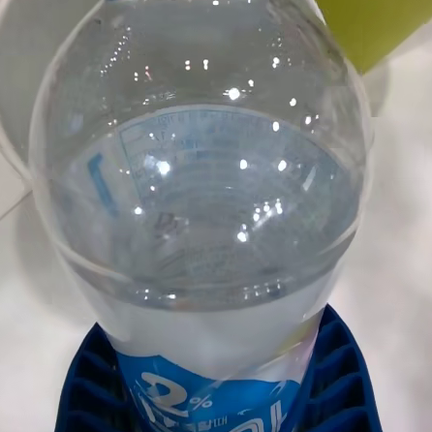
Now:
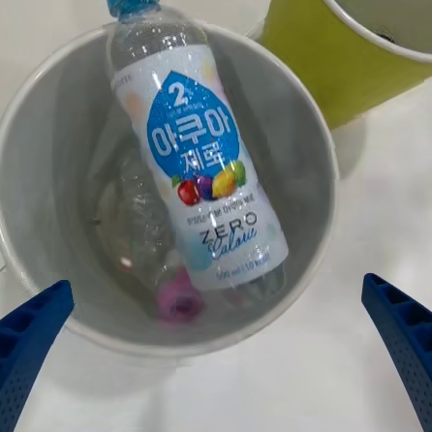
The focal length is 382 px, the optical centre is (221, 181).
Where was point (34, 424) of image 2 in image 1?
[42, 348]
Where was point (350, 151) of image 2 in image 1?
[370, 99]
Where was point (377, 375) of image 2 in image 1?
[393, 328]
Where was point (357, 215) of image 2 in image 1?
[376, 163]
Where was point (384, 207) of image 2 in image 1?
[405, 157]
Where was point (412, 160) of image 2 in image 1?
out of view
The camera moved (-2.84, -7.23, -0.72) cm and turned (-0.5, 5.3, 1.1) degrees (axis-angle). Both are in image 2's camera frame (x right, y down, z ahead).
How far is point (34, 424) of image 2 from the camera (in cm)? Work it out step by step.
Match in image 1: (42, 348)
Lens distortion: small
With the camera's turn undone = (42, 348) rotated by (0.5, -5.3, -1.1) degrees = (1, 356)
Disparity in y = 356 - 424 = -68 px
Pixels from centre = 356 - 181 = 175 px
Depth = (focal length · move down - pixels from centre · move ahead) / disparity = (382 · (-7.23) - 175 · (-0.72)) / (-68) = (-2761.86 - (-126)) / (-68) = -2635.86 / (-68) = 38.8 cm
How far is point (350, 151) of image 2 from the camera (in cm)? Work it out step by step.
Match in image 1: (370, 99)
Lens distortion: small
With the camera's turn undone = (370, 99) rotated by (0.5, -5.3, -1.1) degrees = (329, 96)
Disparity in y = 96 - 151 = -55 px
Pixels from centre = 96 - 181 = -85 px
Depth = (focal length · move down - pixels from centre · move ahead) / disparity = (382 · (-7.23) - (-85) · (-0.72)) / (-55) = (-2761.86 - 61.2) / (-55) = -2823.06 / (-55) = 51.3 cm
